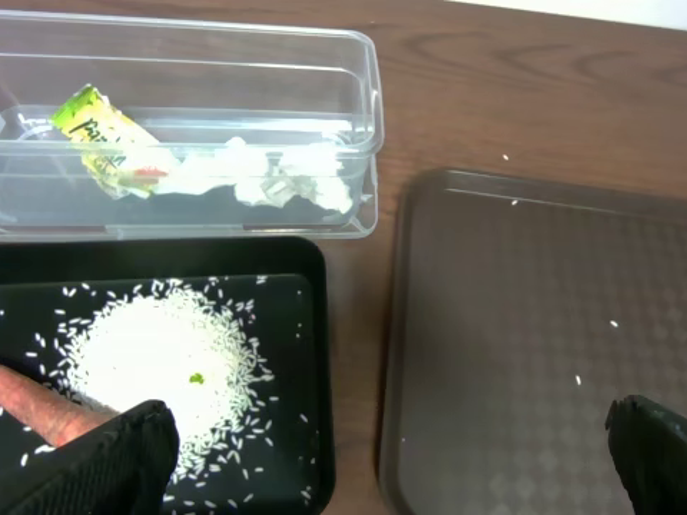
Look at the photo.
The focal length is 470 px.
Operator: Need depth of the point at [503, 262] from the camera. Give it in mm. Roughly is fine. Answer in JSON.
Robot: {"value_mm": 383}
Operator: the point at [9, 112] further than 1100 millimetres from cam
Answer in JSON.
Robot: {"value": false}
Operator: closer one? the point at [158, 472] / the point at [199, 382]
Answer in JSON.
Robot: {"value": "point at [158, 472]"}
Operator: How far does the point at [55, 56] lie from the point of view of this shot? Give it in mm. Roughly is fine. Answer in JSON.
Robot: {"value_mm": 390}
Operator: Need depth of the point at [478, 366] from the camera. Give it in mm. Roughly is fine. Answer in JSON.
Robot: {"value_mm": 336}
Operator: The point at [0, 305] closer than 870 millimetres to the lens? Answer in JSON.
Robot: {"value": true}
